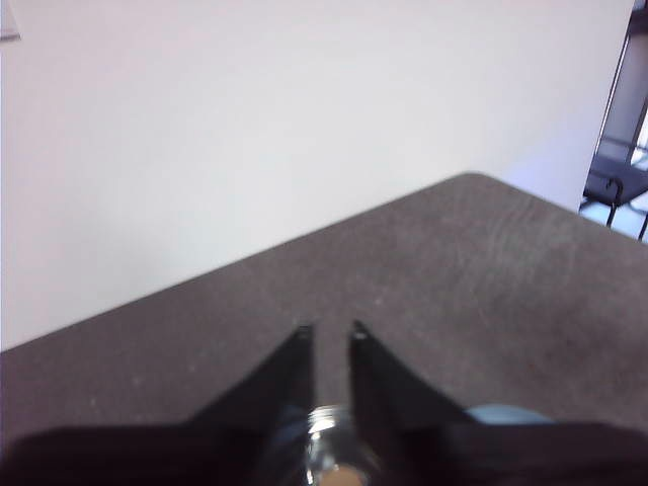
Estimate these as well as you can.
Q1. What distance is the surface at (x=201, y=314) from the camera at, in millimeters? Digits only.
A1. 828

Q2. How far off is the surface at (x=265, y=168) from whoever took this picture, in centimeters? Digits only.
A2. 89.9

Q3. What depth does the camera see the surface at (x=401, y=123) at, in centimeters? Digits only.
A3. 104.1

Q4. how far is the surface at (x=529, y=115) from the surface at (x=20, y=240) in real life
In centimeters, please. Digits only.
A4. 122.8

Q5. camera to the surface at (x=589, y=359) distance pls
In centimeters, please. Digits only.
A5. 70.8

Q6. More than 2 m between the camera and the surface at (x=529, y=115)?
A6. no

